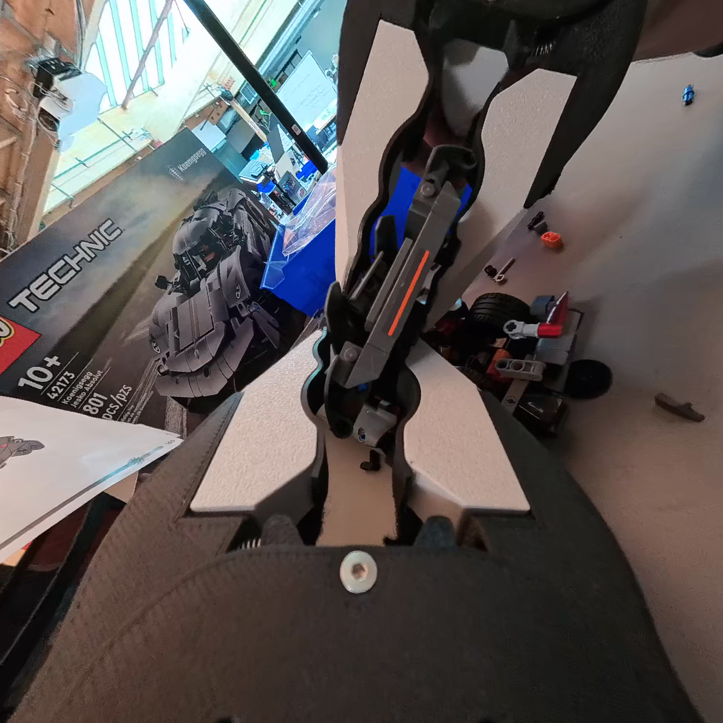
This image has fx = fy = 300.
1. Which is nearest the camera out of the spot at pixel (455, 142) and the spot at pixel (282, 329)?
spot at pixel (455, 142)
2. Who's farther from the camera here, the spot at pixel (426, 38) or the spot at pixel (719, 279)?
spot at pixel (719, 279)
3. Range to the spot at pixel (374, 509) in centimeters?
21.1
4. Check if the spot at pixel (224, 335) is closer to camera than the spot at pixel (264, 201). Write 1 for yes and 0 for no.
1
